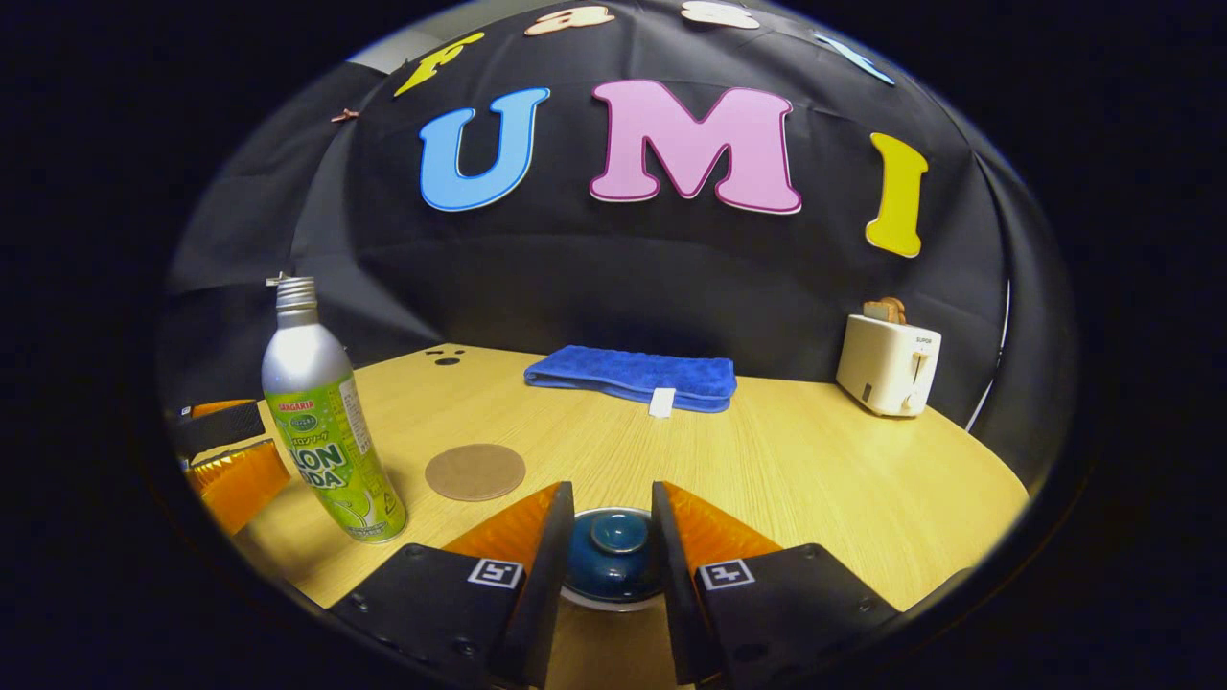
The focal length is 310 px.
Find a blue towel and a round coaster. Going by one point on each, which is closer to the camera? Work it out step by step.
Blue towel: pixel (624, 375), depth ≈ 51.8 cm
Round coaster: pixel (474, 472), depth ≈ 24.4 cm
Compare the depths: 24.4 < 51.8
Closer: round coaster
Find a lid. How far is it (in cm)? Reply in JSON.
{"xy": [611, 559], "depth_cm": 10.5}
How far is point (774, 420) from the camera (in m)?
0.391
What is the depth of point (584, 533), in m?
0.122
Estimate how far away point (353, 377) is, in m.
0.134
